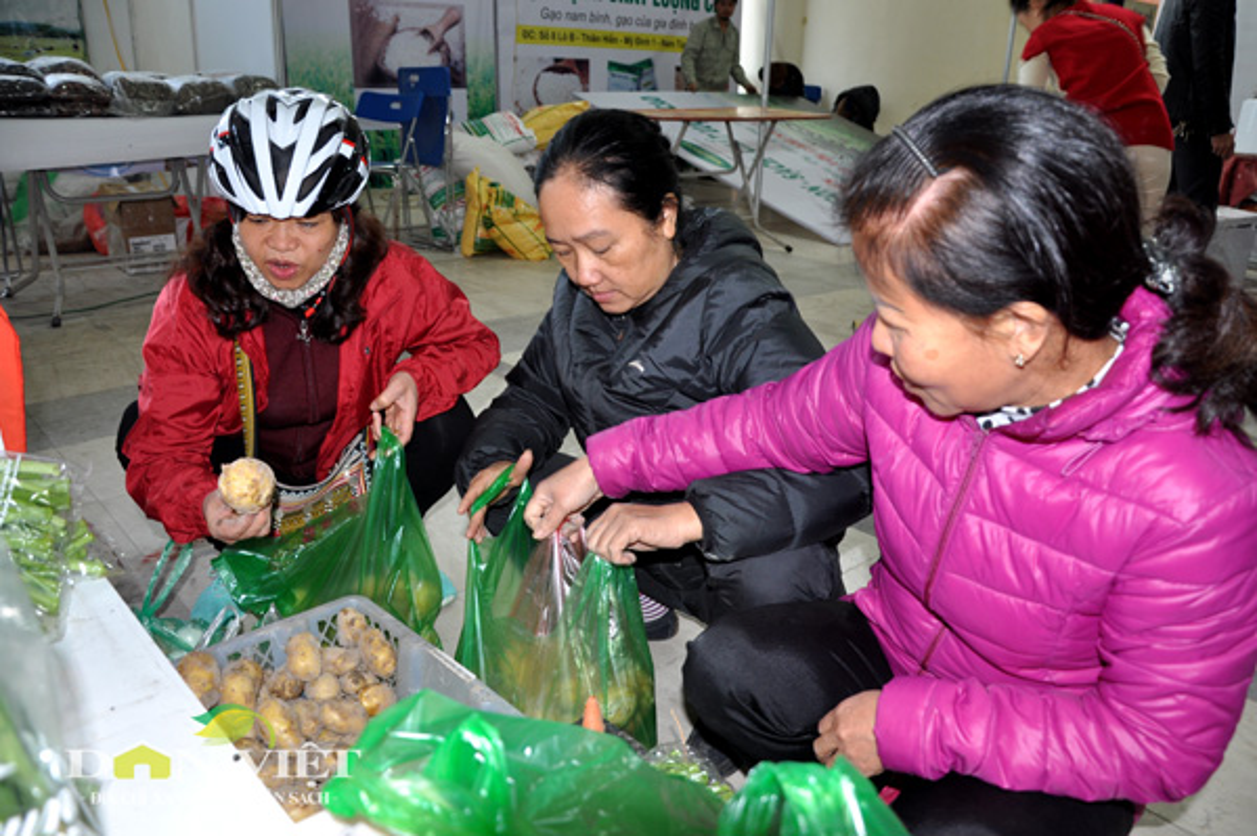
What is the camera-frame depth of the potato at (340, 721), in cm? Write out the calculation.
Edges: (319, 719), (368, 719)
Actual span across the line of sight ≈ 6.8 cm
Apparent span = 368 − 319 = 49 px
Focal length ≈ 950 px
Depth = focal length × actual span ÷ apparent span = 950 × 6.8 ÷ 49 = 131.8 cm
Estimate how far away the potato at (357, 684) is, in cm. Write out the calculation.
Edges: (341, 689), (376, 677)
Actual span across the line of sight ≈ 5.2 cm
Apparent span = √((376 − 341)² + (689 − 677)²) = 37 px
Depth = focal length × actual span ÷ apparent span = 950 × 5.2 ÷ 37 = 133.5 cm
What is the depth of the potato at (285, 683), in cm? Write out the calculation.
Edges: (270, 673), (301, 696)
Actual span across the line of sight ≈ 5.4 cm
Apparent span = √((301 − 270)² + (696 − 673)²) = 39 px
Depth = focal length × actual span ÷ apparent span = 950 × 5.4 ÷ 39 = 131.5 cm
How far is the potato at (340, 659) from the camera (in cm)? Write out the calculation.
Edges: (322, 661), (359, 661)
Actual span across the line of sight ≈ 5.3 cm
Apparent span = 359 − 322 = 37 px
Depth = focal length × actual span ÷ apparent span = 950 × 5.3 ÷ 37 = 136.1 cm
